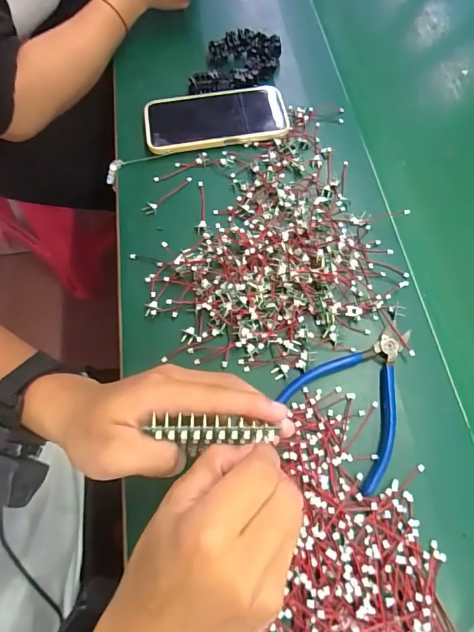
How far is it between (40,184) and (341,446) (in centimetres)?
61.1

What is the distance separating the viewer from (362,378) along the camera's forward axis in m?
0.394

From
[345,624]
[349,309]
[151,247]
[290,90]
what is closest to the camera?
[345,624]

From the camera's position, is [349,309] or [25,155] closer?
[349,309]

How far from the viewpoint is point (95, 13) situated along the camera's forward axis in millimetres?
459

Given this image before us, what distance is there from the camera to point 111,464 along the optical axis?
25.2cm

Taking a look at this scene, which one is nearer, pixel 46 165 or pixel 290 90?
pixel 290 90

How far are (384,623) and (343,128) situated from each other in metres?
0.472

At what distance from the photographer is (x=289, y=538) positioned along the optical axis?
22.2 cm

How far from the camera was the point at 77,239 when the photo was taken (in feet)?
3.493

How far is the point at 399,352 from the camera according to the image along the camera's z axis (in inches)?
15.76

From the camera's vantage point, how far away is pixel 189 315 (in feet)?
1.368

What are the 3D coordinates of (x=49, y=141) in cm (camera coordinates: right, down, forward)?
(-26.5, -25.4, 56.3)

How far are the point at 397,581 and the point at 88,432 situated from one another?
253 mm

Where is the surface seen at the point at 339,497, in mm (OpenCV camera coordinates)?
(82, 138, 356)

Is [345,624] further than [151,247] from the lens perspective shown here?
No

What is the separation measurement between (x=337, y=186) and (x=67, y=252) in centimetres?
85.9

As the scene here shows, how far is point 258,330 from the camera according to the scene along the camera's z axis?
0.398m

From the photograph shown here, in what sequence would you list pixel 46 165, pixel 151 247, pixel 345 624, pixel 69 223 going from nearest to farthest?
pixel 345 624 → pixel 151 247 → pixel 46 165 → pixel 69 223

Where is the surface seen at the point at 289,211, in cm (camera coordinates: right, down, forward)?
(5.6, -11.8, 43.9)

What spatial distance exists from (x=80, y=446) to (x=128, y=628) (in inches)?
3.63

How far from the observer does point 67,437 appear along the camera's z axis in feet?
0.904

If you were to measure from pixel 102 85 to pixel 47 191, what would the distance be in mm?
246
